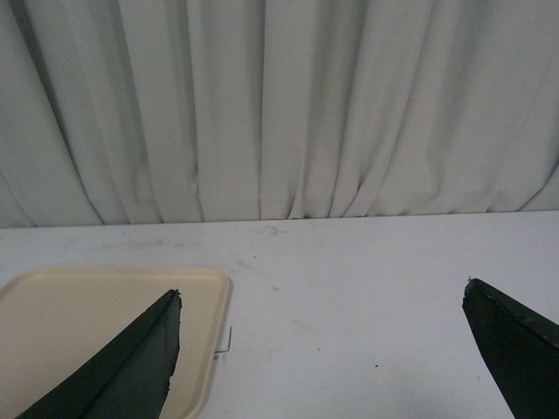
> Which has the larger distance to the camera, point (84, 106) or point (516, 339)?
Point (84, 106).
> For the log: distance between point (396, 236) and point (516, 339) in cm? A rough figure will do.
52 cm.
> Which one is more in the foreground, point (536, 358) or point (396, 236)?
Point (536, 358).
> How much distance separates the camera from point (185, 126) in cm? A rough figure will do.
48 cm.
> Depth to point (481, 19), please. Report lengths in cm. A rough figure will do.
44 cm.
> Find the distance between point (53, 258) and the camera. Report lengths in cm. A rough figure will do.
52 cm.
